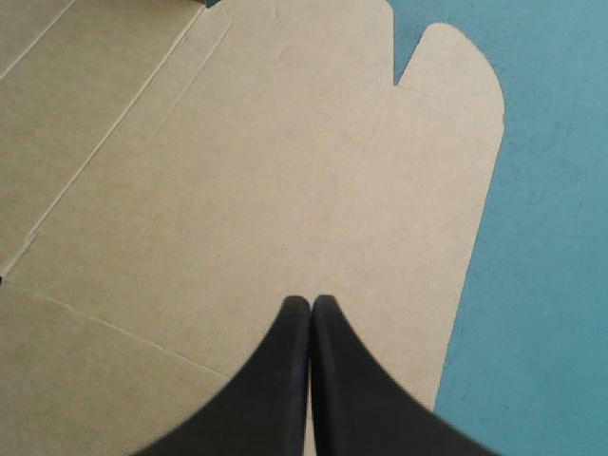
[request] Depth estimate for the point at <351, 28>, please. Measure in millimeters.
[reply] 437
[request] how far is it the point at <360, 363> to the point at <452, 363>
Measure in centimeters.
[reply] 25.7
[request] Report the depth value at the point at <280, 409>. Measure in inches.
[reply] 2.8
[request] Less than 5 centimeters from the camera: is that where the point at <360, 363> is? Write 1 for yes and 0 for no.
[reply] 0
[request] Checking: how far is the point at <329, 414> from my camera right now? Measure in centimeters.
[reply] 7.2
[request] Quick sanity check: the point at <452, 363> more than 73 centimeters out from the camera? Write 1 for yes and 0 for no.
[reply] 0
